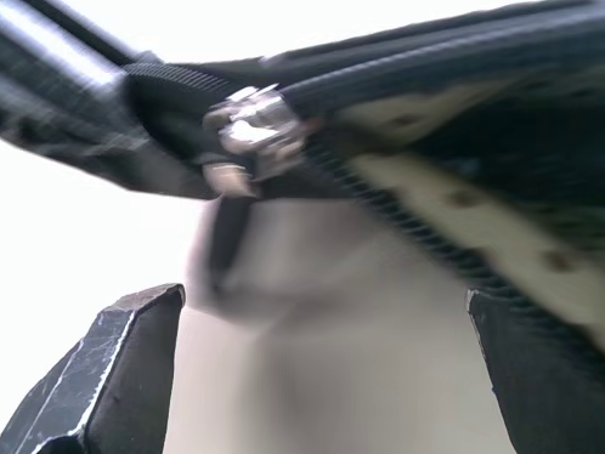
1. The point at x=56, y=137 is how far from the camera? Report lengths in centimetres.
About 8.2 cm
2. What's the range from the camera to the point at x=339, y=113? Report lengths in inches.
About 2.5 in
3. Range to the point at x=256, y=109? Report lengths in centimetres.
About 6.8 cm
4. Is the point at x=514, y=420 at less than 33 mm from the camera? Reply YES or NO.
NO
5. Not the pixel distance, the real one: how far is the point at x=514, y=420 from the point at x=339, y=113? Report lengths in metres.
About 0.059 m
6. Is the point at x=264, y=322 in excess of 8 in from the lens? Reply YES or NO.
NO
